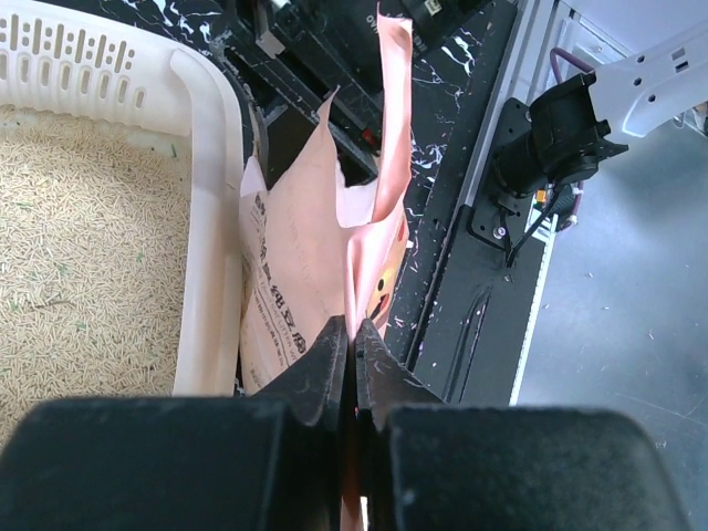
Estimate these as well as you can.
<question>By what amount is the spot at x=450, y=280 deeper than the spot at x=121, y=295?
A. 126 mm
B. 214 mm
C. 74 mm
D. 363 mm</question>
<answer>A</answer>
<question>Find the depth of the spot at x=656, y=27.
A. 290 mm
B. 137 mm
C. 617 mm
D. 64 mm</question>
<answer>C</answer>
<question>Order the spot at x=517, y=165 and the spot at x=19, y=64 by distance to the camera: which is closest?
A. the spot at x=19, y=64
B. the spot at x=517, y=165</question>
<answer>A</answer>
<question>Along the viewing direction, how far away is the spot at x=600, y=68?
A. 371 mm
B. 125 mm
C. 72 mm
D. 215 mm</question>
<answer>A</answer>
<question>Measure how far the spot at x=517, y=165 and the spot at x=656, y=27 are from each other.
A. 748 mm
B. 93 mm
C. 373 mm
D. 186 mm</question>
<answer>C</answer>
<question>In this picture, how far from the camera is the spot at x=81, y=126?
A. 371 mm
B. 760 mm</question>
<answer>A</answer>
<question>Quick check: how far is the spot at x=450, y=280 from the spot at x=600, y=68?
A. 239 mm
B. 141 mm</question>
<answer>A</answer>
